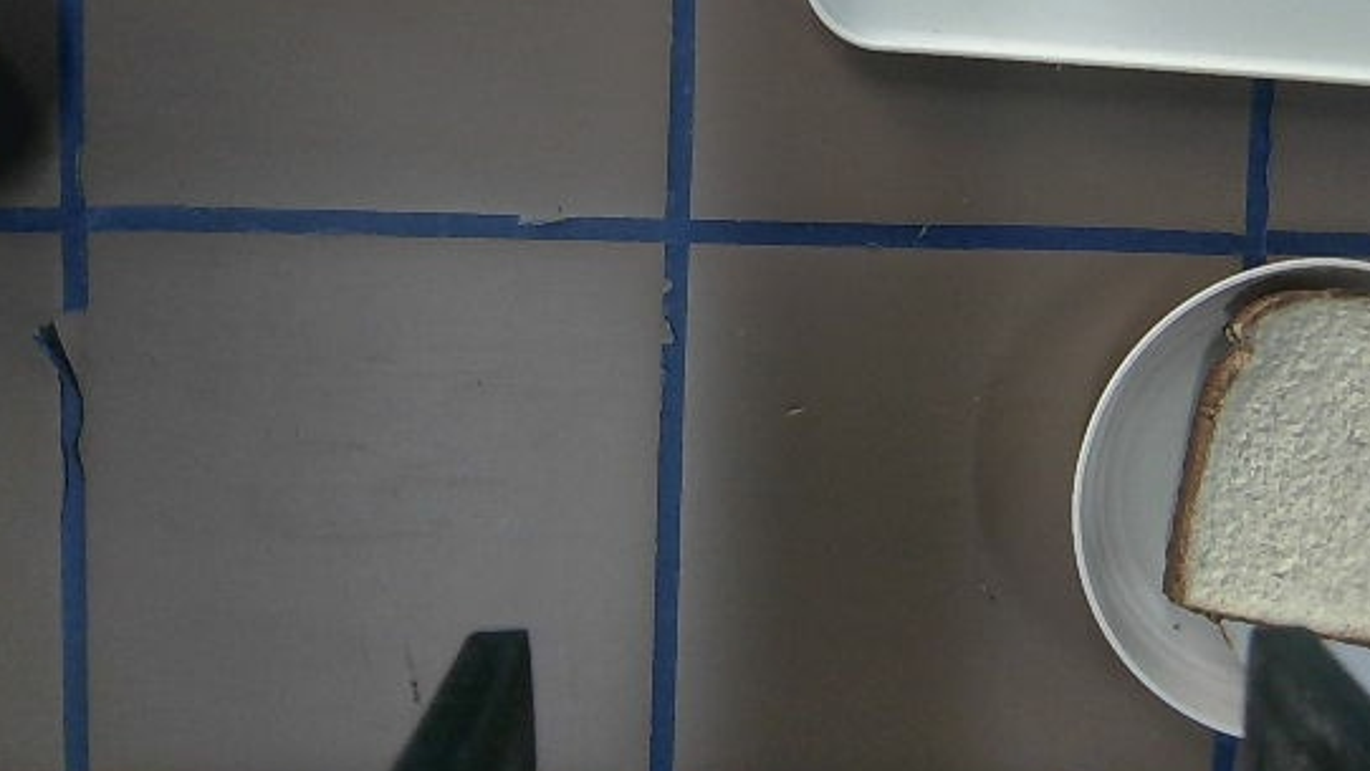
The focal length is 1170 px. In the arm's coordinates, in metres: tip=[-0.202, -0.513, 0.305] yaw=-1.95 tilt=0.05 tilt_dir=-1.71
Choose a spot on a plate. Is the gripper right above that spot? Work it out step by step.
Plate: at (1131, 456)
Where the gripper would land: (782, 313)
Offset right in the image ≈ 0.137 m
Offset up in the image ≈ -0.057 m
Image right, in the arm's axes = (cos(yaw), sin(yaw)) = (cos(-1.95), sin(-1.95)) = (-0.370, -0.929)
Image up, in the arm's axes = (-sin(yaw), cos(yaw)) = (0.929, -0.370)
Move = offset right · image right + offset up · image up = 0.137 · (-0.370, -0.929) + (-0.057) · (0.929, -0.370) = (-0.104, -0.106) m
Target = tip + move = (-0.202, -0.513) + (-0.104, -0.106) = (-0.306, -0.619) m
Length of the move = √((-0.104)² + (-0.106)²) = 0.148 m
Lined up (within 0.02 m)? 0.148 ≥ 0.02, so no
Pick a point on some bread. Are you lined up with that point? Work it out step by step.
Bread: at (1328, 456)
Where the gripper would land: (782, 313)
Offset right in the image ≈ 0.213 m
Offset up in the image ≈ -0.056 m
Image right, in the arm's axes = (cos(yaw), sin(yaw)) = (cos(-1.95), sin(-1.95)) = (-0.370, -0.929)
Image up, in the arm's axes = (-sin(yaw), cos(yaw)) = (0.929, -0.370)
Move = offset right · image right + offset up · image up = 0.213 · (-0.370, -0.929) + (-0.056) · (0.929, -0.370) = (-0.131, -0.177) m
Target = tip + move = (-0.202, -0.513) + (-0.131, -0.177) = (-0.333, -0.690) m
Length of the move = √((-0.131)² + (-0.177)²) = 0.220 m
Lined up (within 0.02 m)? 0.220 ≥ 0.02, so no
